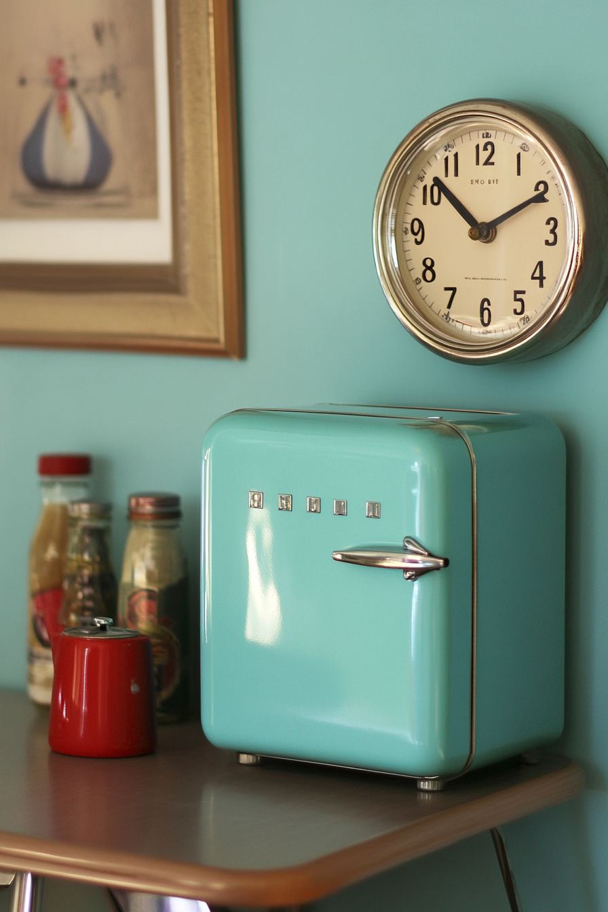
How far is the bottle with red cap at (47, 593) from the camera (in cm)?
214.9
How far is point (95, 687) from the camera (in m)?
1.912
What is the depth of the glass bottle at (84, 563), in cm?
209.1
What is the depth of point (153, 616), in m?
2.050
